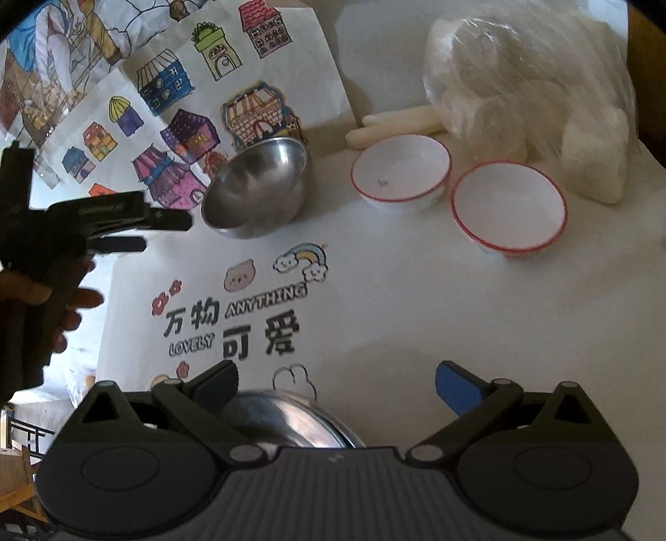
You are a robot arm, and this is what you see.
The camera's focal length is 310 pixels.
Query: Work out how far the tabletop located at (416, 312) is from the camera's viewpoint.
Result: roughly 219 millimetres
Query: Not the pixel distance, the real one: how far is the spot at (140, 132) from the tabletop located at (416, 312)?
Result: roughly 347 millimetres
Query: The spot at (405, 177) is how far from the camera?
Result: roughly 278 millimetres
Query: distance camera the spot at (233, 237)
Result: roughly 278 millimetres
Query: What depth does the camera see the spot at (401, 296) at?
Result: roughly 229 millimetres
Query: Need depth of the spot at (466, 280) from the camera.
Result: roughly 215 millimetres
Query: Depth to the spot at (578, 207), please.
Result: roughly 197 millimetres
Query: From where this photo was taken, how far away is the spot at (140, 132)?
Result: roughly 273 millimetres
